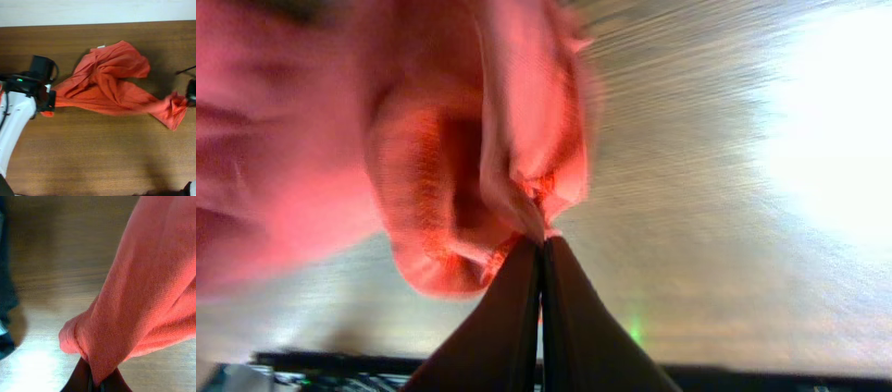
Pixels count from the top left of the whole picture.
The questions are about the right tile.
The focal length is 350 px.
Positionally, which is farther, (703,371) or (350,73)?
(703,371)

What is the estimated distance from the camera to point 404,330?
39.5cm

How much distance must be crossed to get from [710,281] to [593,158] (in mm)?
122

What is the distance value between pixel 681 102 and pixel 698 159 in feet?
0.10

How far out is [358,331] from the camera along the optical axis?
0.43m

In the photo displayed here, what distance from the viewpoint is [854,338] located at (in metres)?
0.24

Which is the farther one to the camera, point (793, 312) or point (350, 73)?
point (793, 312)

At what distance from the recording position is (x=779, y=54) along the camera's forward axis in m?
0.12

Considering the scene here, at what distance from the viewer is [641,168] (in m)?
0.17

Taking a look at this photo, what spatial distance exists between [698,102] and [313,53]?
16.5 centimetres

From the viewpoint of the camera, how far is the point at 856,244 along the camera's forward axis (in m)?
0.18

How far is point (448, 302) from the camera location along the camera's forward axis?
318 millimetres

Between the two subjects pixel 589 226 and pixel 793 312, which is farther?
pixel 793 312

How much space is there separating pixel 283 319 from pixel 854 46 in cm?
58.8

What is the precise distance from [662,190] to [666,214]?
0.02m

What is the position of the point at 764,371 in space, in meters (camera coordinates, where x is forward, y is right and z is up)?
(0.298, 0.191, -0.151)

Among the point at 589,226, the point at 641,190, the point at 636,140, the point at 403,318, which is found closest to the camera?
the point at 636,140

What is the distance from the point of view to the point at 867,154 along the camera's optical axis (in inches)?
5.65

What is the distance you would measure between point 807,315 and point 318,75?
1.031 ft

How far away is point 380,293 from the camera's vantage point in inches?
13.08

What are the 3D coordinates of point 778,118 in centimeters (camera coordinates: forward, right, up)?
(14.0, 9.5, 3.1)

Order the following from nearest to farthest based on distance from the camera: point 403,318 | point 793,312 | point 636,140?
1. point 636,140
2. point 793,312
3. point 403,318

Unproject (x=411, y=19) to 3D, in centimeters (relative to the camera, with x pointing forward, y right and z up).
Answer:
(13.4, -5.0, 6.7)
